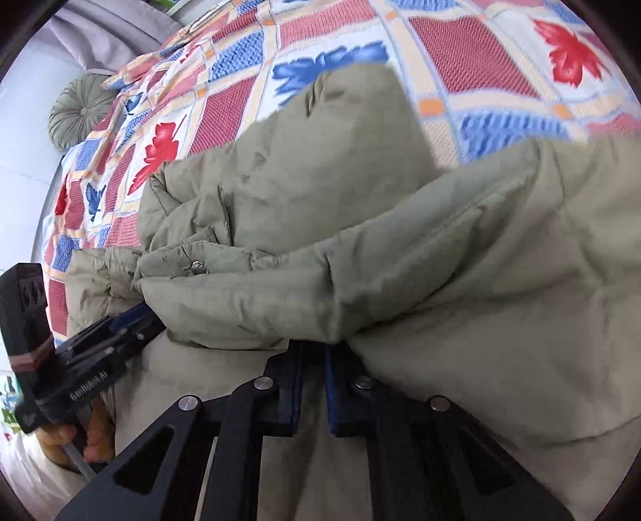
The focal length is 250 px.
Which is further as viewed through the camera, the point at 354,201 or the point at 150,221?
the point at 150,221

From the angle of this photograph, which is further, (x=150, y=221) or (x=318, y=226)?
(x=150, y=221)

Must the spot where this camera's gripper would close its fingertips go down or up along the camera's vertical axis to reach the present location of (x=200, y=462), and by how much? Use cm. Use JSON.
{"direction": "down", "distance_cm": 2.1}

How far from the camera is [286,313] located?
0.098m

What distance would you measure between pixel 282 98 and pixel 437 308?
0.231 meters

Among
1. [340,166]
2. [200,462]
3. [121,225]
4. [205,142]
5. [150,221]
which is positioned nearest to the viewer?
[200,462]

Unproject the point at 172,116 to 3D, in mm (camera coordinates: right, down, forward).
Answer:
(-237, -262, 296)

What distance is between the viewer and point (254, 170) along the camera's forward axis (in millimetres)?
142

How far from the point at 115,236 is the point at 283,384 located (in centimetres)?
38.6

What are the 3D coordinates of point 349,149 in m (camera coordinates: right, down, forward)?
(0.016, -0.056, 0.100)

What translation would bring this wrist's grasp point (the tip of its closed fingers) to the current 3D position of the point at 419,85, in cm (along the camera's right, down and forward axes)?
(8.0, -18.2, 0.7)

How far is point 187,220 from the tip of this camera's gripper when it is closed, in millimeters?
119

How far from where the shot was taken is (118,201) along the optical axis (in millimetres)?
324

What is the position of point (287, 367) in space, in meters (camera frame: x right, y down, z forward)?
(-0.010, 0.035, 0.088)

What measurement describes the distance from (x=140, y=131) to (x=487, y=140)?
21.14 inches

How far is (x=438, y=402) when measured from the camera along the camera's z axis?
0.211 ft

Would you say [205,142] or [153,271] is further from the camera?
[205,142]

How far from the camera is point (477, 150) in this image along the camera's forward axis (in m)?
0.111

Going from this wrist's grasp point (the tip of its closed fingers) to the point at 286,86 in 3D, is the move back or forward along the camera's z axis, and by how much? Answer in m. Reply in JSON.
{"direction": "forward", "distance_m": 0.071}

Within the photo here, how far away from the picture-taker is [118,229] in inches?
11.59

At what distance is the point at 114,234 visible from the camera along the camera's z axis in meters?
0.297

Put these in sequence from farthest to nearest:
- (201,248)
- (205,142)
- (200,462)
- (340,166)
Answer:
(205,142) > (201,248) > (340,166) > (200,462)

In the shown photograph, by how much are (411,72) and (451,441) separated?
235 mm

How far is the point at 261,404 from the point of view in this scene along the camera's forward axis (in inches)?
2.80

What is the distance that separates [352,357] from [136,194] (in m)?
0.397

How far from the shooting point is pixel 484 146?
10.8 cm

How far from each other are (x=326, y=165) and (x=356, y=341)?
7.8 centimetres
